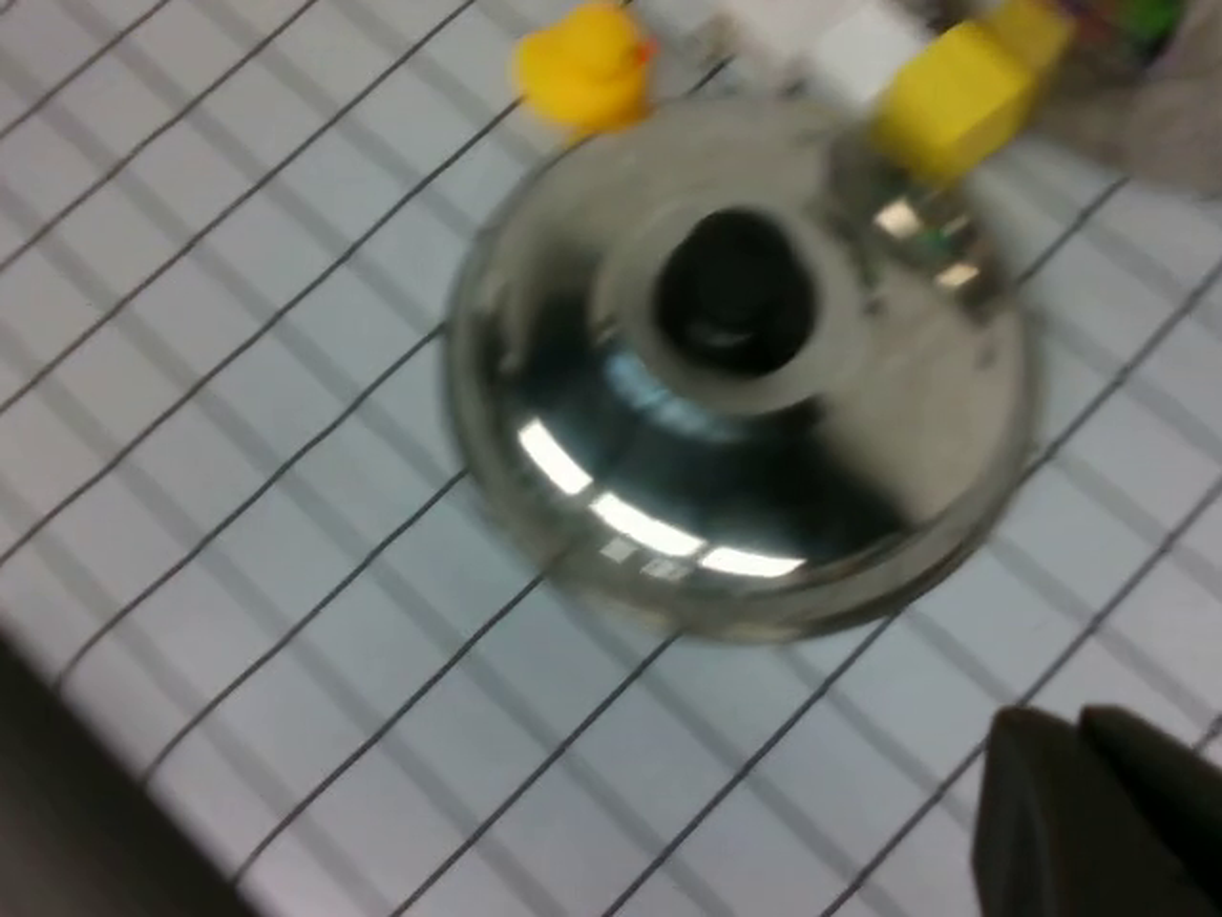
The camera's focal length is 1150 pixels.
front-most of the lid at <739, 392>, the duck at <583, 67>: lid
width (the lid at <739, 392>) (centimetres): 19.6
